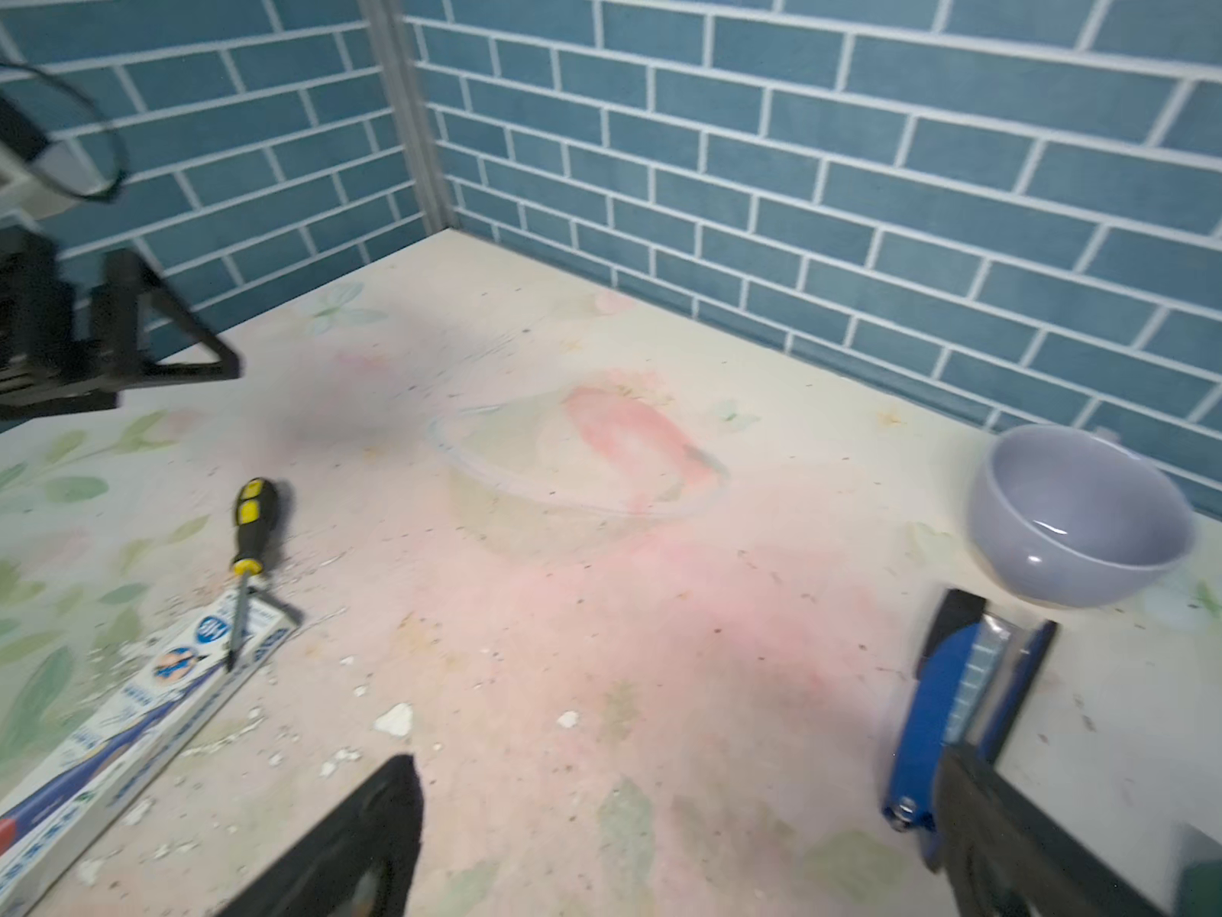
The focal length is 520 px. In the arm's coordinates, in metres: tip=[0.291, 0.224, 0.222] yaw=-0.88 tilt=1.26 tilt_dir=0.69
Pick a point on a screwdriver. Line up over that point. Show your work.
Screwdriver: pixel (257, 504)
Spot straight below the gripper: below the picture
Offset right in the picture ~ -0.294 m
Offset up in the picture ~ 0.225 m
Picture right, in the arm's axes = (cos(yaw), sin(yaw)) = (cos(-0.88), sin(-0.88)) = (0.637, -0.771)
Picture up, in the arm's axes = (-sin(yaw), cos(yaw)) = (0.771, 0.637)
Move = offset right * picture right + offset up * picture up = -0.294 * (0.637, -0.771) + 0.225 * (0.771, 0.637) = (-0.014, 0.370) m
New position = tip + move = (0.291, 0.224) + (-0.014, 0.370) = (0.277, 0.594) m
Distance to move = sqrt((-0.014)**2 + 0.370**2) = 0.370 m
Lined up before moving (within 0.02 m)? 0.370 >= 0.02, so no
